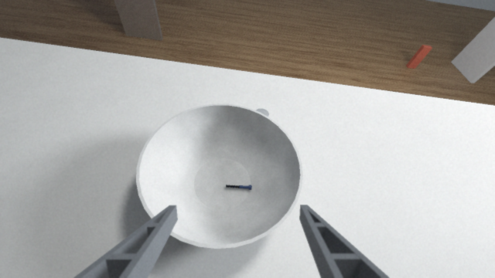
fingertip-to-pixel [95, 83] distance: 38.2 centimetres
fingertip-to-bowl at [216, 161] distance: 16.6 centimetres
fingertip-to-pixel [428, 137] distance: 41.4 centimetres
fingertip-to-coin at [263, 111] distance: 25.7 centimetres
